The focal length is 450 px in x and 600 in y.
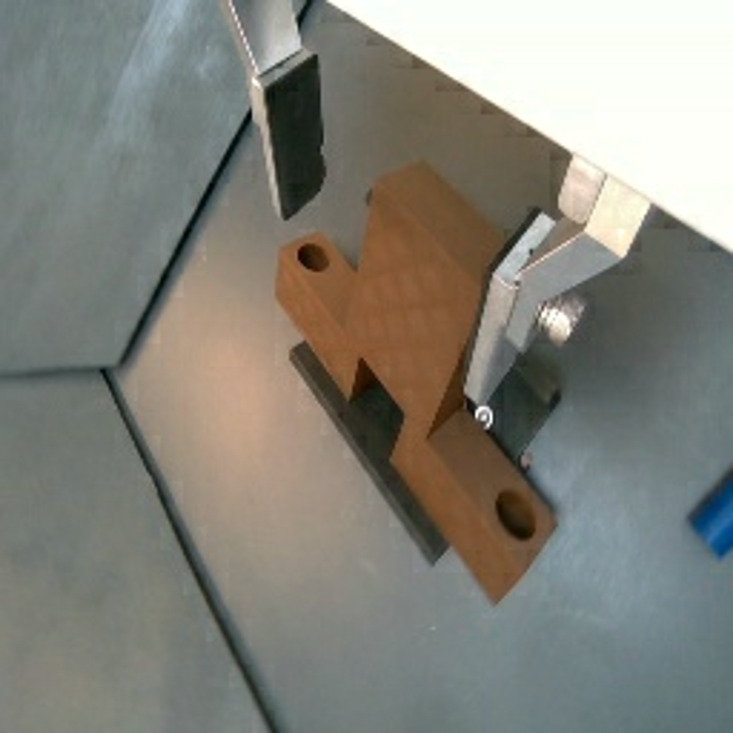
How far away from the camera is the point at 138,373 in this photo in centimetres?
37.3

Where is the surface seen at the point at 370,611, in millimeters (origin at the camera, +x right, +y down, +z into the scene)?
(7, 110, 266)

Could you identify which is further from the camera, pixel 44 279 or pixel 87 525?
pixel 44 279

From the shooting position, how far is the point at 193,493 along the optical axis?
0.336 m

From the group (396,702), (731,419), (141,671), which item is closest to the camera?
(731,419)

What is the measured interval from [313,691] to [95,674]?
0.455ft

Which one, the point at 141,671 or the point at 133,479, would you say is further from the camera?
the point at 133,479

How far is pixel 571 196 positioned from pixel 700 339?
168 mm

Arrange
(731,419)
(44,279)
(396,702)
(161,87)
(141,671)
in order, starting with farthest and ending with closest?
(44,279)
(161,87)
(141,671)
(396,702)
(731,419)

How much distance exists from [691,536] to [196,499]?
11.97 inches

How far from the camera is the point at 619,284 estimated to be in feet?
0.734

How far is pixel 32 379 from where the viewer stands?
1.216 feet

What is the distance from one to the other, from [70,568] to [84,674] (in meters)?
0.056

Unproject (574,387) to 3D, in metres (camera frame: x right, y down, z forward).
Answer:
(0.111, 0.008, 0.229)

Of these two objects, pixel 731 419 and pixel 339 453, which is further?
pixel 339 453

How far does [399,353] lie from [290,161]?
3.24 inches

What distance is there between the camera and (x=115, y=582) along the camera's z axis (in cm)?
30.8

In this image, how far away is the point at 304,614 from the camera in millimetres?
285

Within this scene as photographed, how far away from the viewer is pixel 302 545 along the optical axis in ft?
0.952

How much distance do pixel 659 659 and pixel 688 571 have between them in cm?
3.3

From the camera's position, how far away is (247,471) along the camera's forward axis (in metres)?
0.315

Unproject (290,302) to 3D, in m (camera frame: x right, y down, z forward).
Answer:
(-0.040, -0.028, 0.265)

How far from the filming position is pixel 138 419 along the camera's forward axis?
369mm
